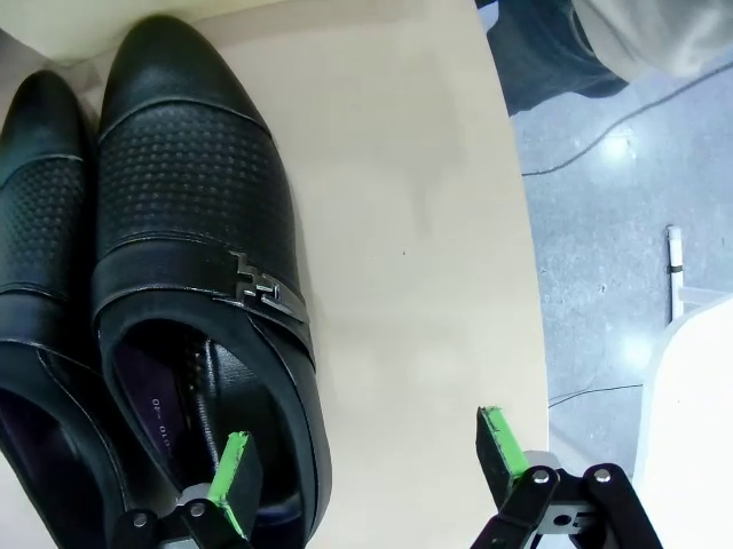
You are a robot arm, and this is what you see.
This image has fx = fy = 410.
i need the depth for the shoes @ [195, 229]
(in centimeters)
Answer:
14.5 cm
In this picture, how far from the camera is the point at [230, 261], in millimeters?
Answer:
144 mm
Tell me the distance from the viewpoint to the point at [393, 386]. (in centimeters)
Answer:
23.8 cm
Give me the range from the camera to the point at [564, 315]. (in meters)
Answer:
1.236 m
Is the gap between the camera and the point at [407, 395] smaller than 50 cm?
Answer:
yes
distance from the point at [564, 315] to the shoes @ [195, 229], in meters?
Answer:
1.302 m
